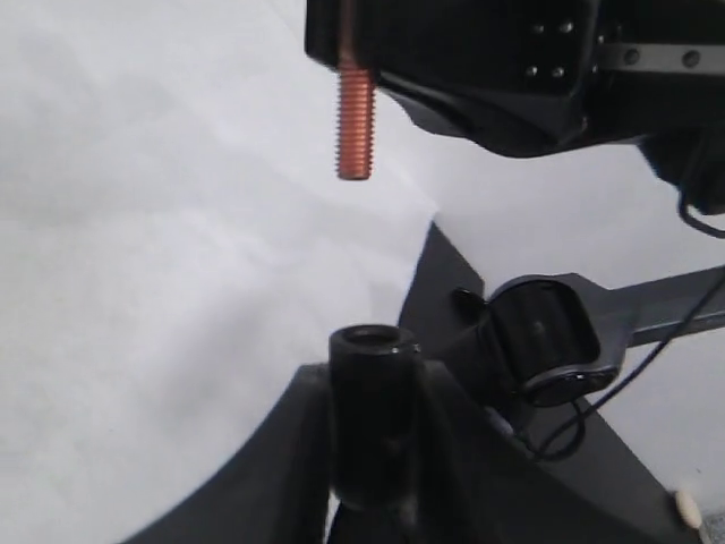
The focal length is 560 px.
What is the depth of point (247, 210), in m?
0.482
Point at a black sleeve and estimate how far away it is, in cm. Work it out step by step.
Location: (373, 387)
Edges: (374, 324), (374, 507)
Span in pixels = 507 - 324 = 183 px
Actual span ~ 3.5 cm
Distance = focal length * actual span / span in pixels = 560 * 3.5 / 183 = 10.7 cm
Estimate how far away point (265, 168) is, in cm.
53.8
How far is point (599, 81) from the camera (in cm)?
17.1
